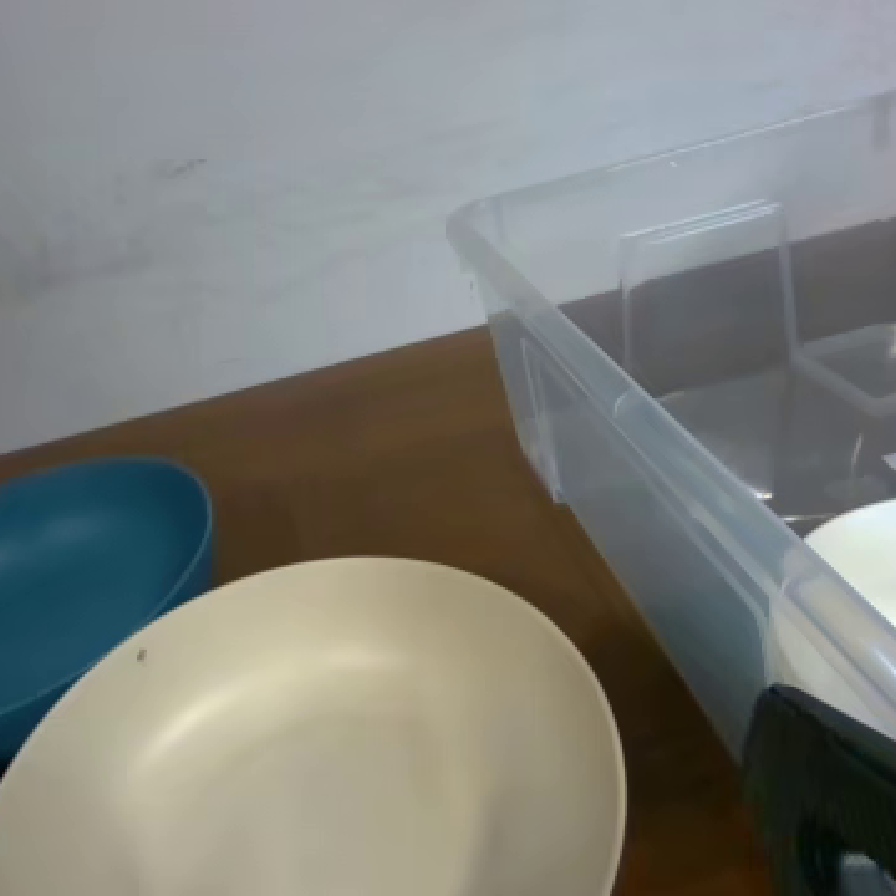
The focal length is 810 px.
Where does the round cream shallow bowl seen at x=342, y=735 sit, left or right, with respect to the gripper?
left

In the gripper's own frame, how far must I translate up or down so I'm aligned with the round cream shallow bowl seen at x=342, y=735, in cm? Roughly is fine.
down 16 cm

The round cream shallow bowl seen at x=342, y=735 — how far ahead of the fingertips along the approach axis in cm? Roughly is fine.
16 cm

